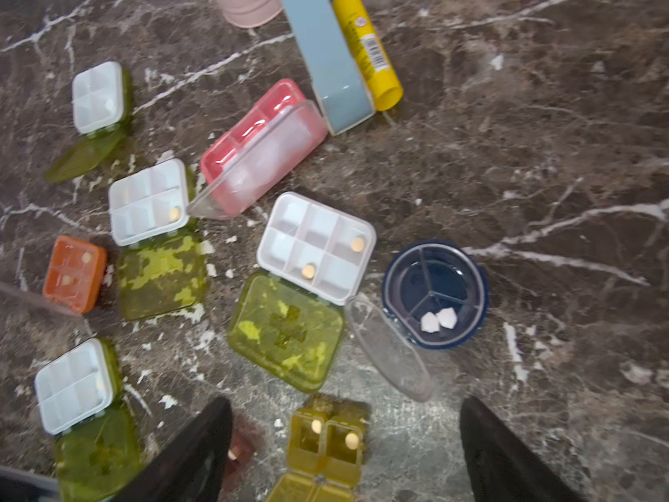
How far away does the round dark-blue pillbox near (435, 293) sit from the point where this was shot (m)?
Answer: ~0.206m
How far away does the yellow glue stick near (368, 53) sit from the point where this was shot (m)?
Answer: ~0.224m
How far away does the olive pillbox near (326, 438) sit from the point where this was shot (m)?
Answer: ~0.213m
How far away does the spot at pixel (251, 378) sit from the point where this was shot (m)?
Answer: ~0.257m
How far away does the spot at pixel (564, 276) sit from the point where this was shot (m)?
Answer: ~0.195m
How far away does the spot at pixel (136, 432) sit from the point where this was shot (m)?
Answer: ~0.287m
